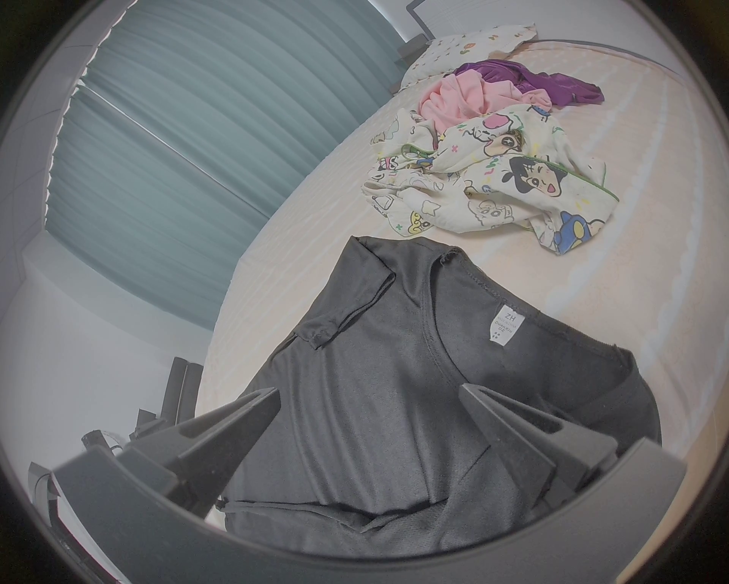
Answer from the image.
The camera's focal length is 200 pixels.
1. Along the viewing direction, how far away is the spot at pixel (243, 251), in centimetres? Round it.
162 cm
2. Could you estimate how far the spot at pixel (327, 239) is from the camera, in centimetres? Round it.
39 cm
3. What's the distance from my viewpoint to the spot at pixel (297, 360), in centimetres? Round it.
26 cm
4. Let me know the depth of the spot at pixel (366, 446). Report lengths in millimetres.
146 mm
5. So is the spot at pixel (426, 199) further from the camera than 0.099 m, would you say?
yes
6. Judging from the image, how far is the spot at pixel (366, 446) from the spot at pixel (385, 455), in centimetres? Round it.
2 cm
